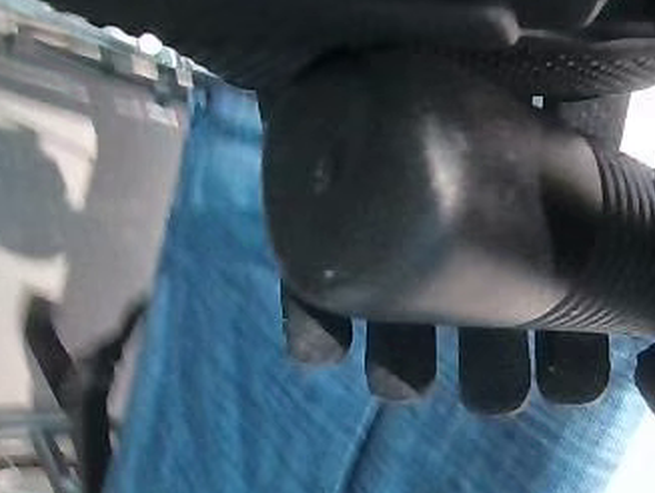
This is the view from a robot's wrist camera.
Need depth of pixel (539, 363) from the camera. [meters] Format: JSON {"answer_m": 0.15}
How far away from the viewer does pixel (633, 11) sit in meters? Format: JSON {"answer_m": 0.06}
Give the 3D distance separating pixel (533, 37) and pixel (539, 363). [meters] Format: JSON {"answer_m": 0.10}
